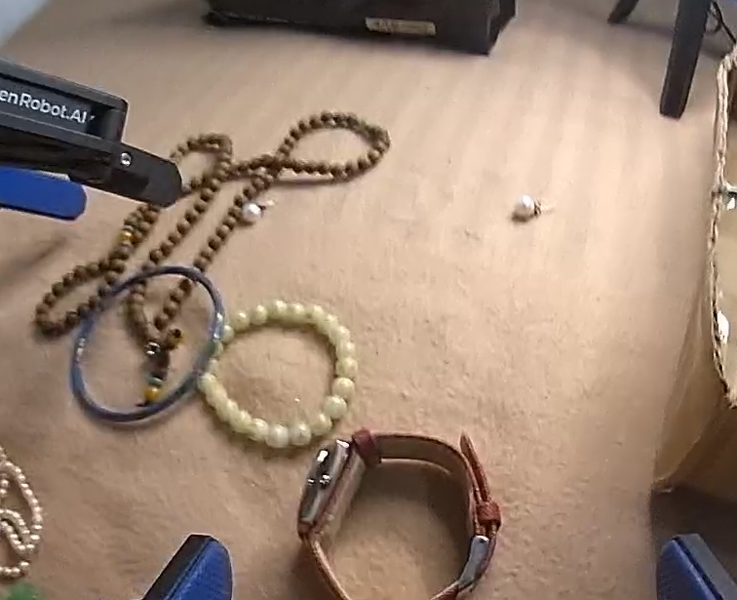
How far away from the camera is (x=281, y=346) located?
0.222 meters

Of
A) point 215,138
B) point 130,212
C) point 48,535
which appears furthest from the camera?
point 215,138

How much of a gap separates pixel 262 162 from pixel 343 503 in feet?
0.603

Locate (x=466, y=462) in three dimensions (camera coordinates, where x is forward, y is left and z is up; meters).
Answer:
(0.169, -0.028, -0.047)

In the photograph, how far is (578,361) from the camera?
20.6 cm

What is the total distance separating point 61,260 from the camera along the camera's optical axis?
269 mm

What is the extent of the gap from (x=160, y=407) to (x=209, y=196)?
0.373 feet

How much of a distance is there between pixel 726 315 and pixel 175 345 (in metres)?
0.217

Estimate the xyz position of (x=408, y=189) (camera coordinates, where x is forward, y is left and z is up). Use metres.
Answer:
(0.272, -0.018, 0.051)

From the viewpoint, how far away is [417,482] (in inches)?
7.22

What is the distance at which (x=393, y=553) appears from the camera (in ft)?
0.556

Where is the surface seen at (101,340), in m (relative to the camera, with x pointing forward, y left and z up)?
(0.235, 0.113, -0.014)

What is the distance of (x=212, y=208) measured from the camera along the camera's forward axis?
0.279 metres

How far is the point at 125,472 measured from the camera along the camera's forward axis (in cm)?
19.6

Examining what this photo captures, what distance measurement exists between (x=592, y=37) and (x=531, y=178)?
18.2 cm

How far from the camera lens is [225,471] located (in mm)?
192

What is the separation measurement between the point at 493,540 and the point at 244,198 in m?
0.192

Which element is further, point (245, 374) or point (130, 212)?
point (130, 212)

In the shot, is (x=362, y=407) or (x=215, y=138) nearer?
(x=362, y=407)

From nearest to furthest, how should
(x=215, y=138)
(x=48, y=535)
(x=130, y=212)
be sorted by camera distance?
(x=48, y=535)
(x=130, y=212)
(x=215, y=138)

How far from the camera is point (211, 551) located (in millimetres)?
103

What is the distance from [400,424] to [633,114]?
23.4 cm
